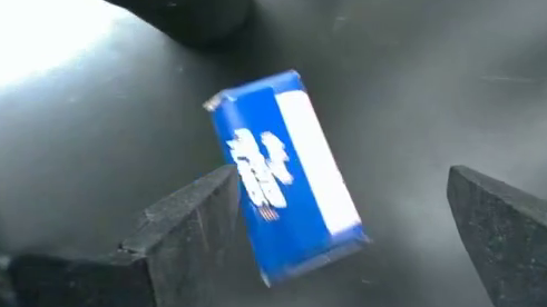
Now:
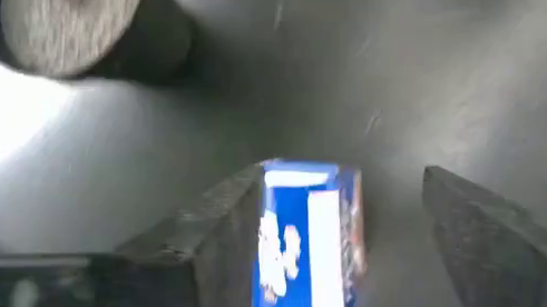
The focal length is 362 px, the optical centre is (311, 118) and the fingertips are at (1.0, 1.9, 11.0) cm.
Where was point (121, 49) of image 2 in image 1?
out of view
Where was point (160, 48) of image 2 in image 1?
[214, 10]
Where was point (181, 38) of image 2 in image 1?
[236, 9]
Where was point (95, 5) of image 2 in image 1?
out of view
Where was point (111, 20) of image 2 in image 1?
out of view
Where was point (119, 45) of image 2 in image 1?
out of view
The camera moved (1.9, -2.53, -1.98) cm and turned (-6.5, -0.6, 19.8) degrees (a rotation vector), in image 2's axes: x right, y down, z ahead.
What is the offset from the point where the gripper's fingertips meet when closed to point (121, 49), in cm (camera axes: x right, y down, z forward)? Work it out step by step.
Same point in image 1: out of view, so can't triangulate
Depth by eye ≈ 22.0 cm
Right of the camera = (x - centre x) * depth / focal length = (121 - 311) * 22.0 / 362 = -11.5 cm
Down from the camera = (y - centre y) * depth / focal length = (49 - 118) * 22.0 / 362 = -4.2 cm
Offset = (right, down, depth) - fingertips = (-11.5, -4.2, 22.0) - (1.0, 1.9, 11.0) = (-12.5, -6.1, 11.0) cm
Between the fingers? no
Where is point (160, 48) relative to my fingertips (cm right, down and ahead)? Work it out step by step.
Same point in image 1: (214, 10)
Lens distortion: small
With the camera's turn undone = (214, 10) rotated by (6.5, 0.6, -19.8) degrees = (176, 5)
Parallax in y = 5 - 48 = -43 px
Pixels from centre = 5 - 118 = -113 px
Depth = (focal length * move down - pixels from centre * move ahead) / parallax = (362 * (-2.53) - (-113) * (-1.98)) / (-43) = (-915.86 - 223.74) / (-43) = -1139.6 / (-43) = 26.5 cm
Right of the camera = (x - centre x) * depth / focal length = (160 - 311) * 26.5 / 362 = -11.1 cm
Down from the camera = (y - centre y) * depth / focal length = (48 - 118) * 26.5 / 362 = -5.1 cm
Offset = (right, down, depth) - fingertips = (-11.1, -5.1, 26.5) - (1.0, 1.9, 11.0) = (-12.1, -7.0, 15.5) cm
Between the fingers? no
